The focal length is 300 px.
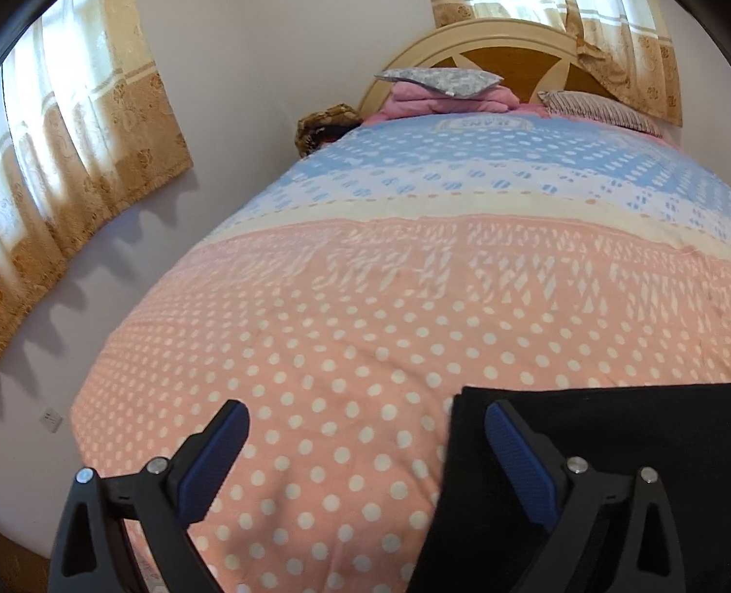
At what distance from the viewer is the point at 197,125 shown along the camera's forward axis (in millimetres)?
1141

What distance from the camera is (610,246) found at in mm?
245

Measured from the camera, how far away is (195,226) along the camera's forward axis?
125.0cm

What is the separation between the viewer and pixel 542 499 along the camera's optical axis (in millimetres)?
64

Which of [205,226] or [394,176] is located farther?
[205,226]

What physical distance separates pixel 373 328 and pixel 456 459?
125mm

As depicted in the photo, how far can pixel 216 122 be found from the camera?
4.067 ft

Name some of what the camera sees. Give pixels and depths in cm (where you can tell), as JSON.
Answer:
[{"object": "headboard", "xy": [495, 46]}, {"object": "pink polka-dot bedspread", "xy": [373, 328], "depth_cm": 22.7}]

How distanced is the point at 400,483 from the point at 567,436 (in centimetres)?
9.2

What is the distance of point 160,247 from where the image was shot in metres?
1.091

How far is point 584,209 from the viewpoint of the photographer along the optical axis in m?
0.301

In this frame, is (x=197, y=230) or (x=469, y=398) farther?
(x=197, y=230)

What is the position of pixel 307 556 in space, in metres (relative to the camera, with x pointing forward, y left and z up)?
(0.113, 0.031, -0.139)

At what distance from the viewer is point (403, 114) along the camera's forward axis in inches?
44.24

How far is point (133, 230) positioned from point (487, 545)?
1397 millimetres

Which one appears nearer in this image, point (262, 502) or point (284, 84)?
point (262, 502)

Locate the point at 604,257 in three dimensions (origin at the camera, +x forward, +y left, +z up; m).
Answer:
(0.235, -0.247, 0.046)

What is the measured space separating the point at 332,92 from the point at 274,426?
1.969m
